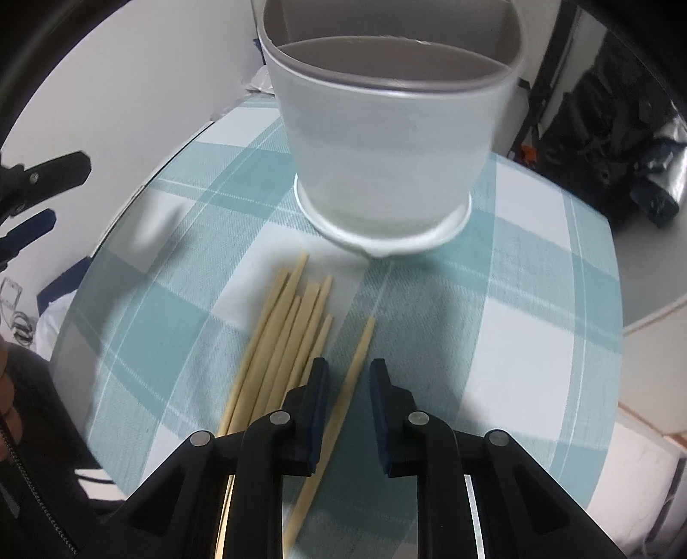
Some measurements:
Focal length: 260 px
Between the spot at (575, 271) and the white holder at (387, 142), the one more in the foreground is the white holder at (387, 142).
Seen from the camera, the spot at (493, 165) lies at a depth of 193 mm.
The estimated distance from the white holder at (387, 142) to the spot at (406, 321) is 90 mm.
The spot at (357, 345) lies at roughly 133 mm from the camera.
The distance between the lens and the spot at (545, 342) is 130 mm.
